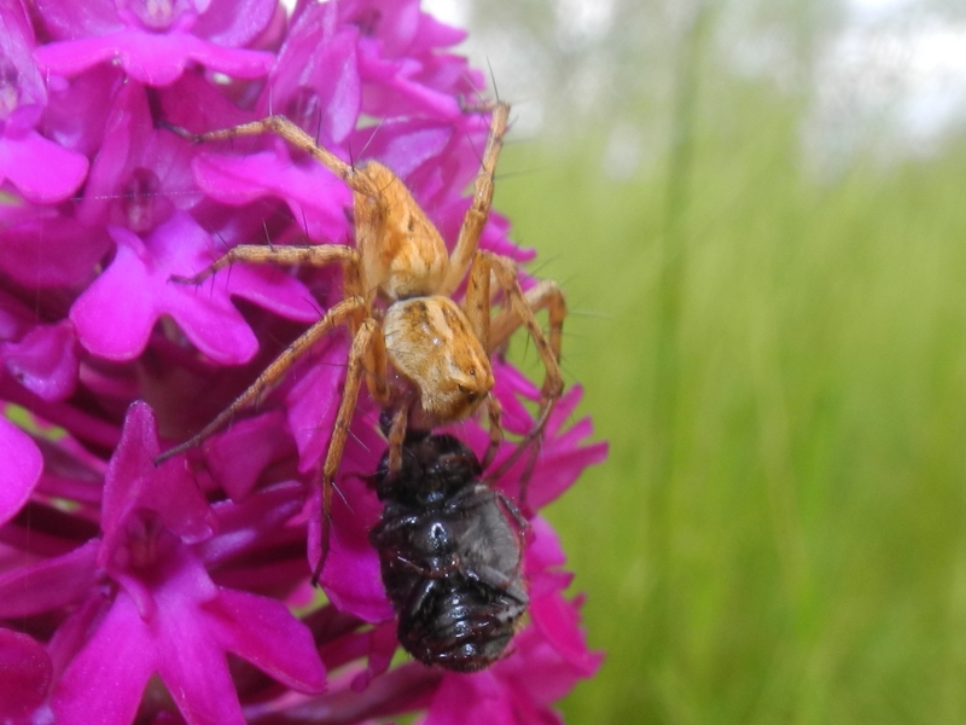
- estimated depth of the black insect: 36 millimetres
- the spider at (406, 308) depth estimate: 42 millimetres
- the magenta petal at (191, 306) depth from viewpoint: 34 millimetres
